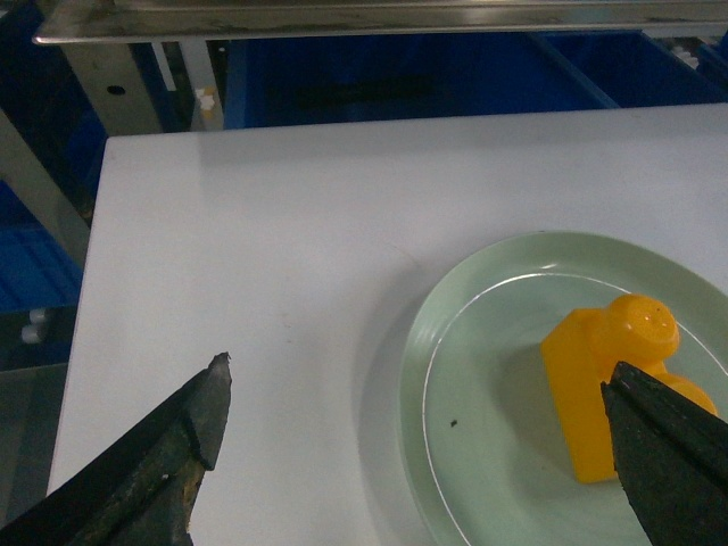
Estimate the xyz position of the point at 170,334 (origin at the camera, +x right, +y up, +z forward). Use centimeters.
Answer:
(-9.4, -2.4, 21.0)

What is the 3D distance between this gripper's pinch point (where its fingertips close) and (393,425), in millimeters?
101

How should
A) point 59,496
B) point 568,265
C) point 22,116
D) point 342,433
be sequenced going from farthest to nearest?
point 22,116 → point 568,265 → point 342,433 → point 59,496

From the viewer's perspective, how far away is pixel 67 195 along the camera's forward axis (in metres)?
0.407

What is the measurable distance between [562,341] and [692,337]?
8.8cm

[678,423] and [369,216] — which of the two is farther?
[369,216]

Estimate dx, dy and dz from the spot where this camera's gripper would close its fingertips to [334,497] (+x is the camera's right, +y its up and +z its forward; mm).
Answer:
(-24, -62, 79)

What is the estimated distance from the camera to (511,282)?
23.1 centimetres

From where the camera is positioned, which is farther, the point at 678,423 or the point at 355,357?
the point at 355,357

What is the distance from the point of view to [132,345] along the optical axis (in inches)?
8.13

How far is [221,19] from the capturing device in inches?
8.21

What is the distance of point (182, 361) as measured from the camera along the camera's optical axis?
20.4 centimetres

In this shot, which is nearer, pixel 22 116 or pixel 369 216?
pixel 369 216

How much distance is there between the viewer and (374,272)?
235 millimetres

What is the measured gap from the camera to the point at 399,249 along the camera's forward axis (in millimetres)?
244

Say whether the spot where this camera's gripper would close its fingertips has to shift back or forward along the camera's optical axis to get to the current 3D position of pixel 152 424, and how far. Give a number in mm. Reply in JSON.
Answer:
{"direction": "back", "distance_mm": 22}

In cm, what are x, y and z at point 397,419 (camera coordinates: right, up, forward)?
(0.9, -5.7, 19.0)

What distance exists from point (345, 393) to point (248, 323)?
56mm

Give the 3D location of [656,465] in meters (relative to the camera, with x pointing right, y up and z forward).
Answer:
(0.050, -0.033, 0.082)

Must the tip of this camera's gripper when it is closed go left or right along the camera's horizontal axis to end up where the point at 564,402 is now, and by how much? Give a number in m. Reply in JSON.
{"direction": "right", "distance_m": 0.069}

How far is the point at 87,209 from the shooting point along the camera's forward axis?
0.427 meters

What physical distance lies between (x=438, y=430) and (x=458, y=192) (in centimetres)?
14.1

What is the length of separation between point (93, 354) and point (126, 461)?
6.23 inches

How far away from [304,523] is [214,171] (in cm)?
19.2

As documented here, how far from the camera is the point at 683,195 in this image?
28.9cm

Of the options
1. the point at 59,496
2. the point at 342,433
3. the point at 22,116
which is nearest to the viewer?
the point at 59,496

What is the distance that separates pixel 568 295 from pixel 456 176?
9.7 cm
